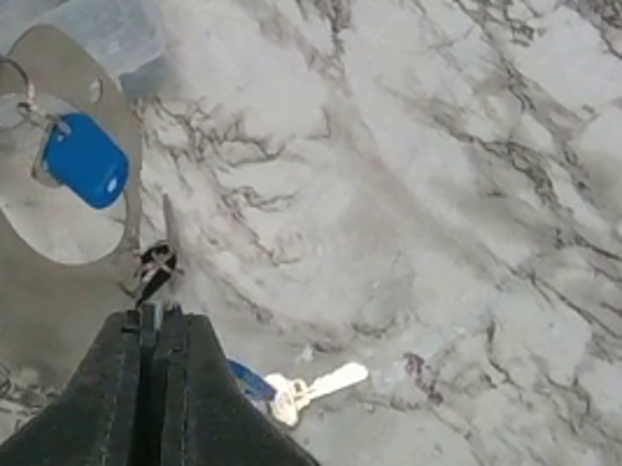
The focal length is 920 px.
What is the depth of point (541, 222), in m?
0.399
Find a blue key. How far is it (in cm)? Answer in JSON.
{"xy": [87, 161], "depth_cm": 27.4}
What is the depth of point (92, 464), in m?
0.084
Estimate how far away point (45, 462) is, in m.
0.085
